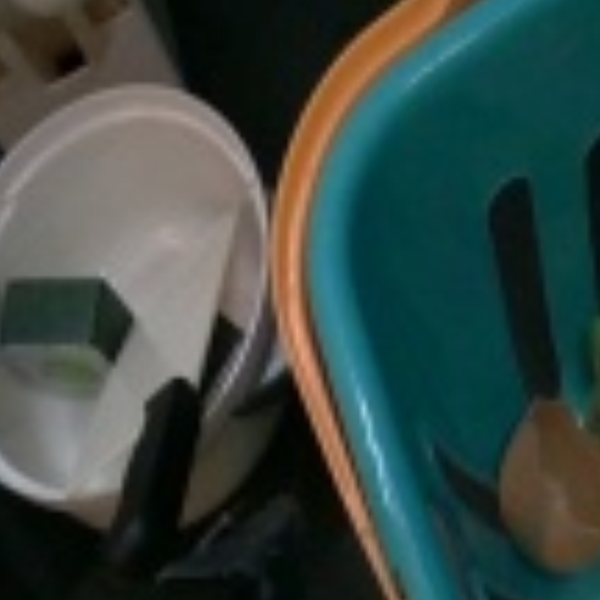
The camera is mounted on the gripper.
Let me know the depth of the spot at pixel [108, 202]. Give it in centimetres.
Approximately 37.3 centimetres
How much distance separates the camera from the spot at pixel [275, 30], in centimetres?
Approximately 43.0 centimetres
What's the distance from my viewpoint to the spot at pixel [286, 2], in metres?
Approximately 0.435 metres
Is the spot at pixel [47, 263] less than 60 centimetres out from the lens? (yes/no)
Yes
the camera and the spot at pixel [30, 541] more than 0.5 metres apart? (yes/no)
No
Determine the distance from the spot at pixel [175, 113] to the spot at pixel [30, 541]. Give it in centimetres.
Approximately 14.1 centimetres
